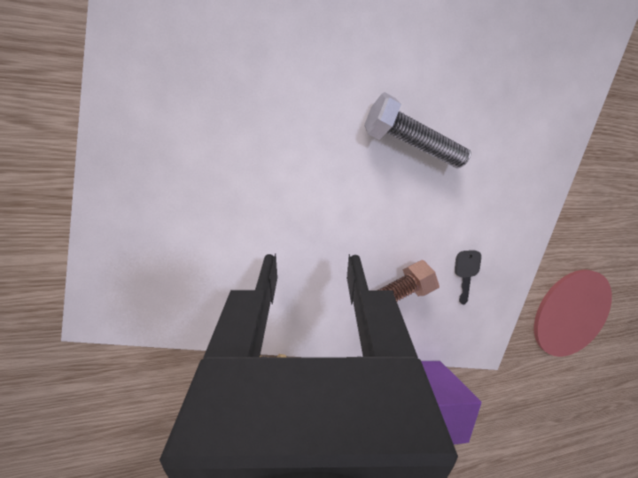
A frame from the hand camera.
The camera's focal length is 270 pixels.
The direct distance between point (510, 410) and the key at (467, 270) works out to 7.8 in.
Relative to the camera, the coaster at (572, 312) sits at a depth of 11.2 in.
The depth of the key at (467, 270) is 9.4 in.
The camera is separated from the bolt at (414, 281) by 8.3 in.
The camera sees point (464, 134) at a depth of 8.3 in.
